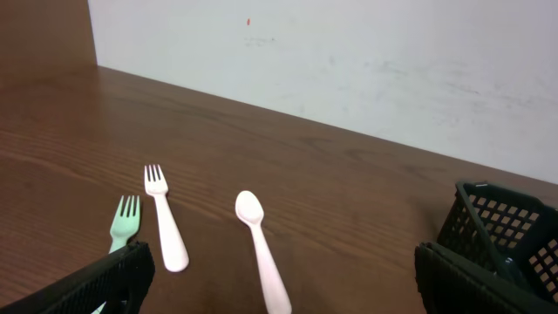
From the wrist camera's view, on which side of the gripper, right or left, could another object sit without sharing the white fork at pixel 175,254's side?
right
To centre the white fork at pixel 175,254 in the photo, should the camera be panned left or right?
left
